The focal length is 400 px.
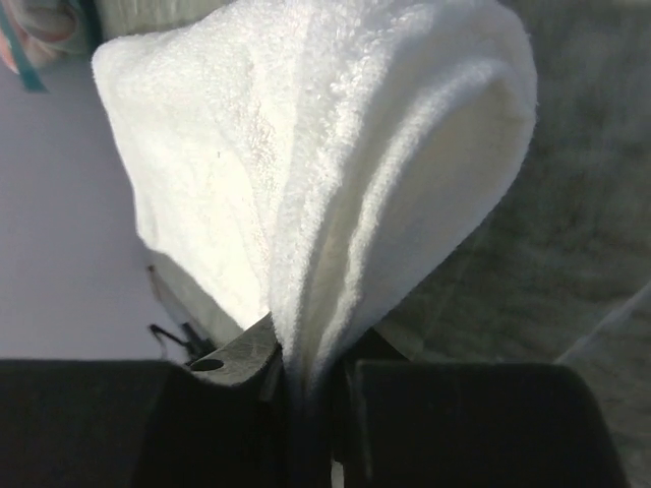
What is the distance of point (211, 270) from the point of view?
0.26 metres

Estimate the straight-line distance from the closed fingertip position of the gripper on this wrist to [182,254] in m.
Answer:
0.18

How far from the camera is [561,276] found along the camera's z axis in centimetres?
10.7

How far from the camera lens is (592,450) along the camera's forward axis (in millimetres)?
30

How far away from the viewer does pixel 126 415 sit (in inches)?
1.22

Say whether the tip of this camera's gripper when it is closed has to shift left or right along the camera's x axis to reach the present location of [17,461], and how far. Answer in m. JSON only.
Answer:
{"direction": "left", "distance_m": 0.018}

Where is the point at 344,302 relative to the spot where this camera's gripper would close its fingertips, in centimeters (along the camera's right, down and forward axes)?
(0.8, -0.5, -6.0)

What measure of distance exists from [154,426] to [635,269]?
0.10m

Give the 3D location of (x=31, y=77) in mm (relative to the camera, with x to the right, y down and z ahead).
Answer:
(-305, -166, 399)

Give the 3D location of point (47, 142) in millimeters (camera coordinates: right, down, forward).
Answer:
(-426, -147, 588)

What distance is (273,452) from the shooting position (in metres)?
0.07

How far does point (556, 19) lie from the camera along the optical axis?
8.8cm

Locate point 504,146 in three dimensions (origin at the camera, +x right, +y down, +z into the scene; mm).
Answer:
(41, -23, 95)

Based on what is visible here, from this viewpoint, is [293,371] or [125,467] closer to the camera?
[125,467]

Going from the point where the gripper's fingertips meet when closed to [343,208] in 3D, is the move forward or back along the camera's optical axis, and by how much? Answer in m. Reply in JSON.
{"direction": "back", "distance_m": 0.063}

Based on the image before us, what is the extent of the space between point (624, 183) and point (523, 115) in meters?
0.03

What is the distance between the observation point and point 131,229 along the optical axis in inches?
27.52

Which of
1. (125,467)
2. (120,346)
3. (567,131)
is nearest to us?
(125,467)

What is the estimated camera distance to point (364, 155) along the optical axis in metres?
0.09

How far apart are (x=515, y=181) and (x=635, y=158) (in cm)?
2.8

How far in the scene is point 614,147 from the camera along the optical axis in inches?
3.44

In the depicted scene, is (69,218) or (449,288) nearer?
(449,288)

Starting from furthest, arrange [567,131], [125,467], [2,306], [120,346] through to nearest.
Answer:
[120,346] → [2,306] → [567,131] → [125,467]

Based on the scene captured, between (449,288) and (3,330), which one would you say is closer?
(449,288)

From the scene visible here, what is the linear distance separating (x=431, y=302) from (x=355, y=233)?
3.02 inches

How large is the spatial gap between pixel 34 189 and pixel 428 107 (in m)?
0.70

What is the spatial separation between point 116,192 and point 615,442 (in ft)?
2.37
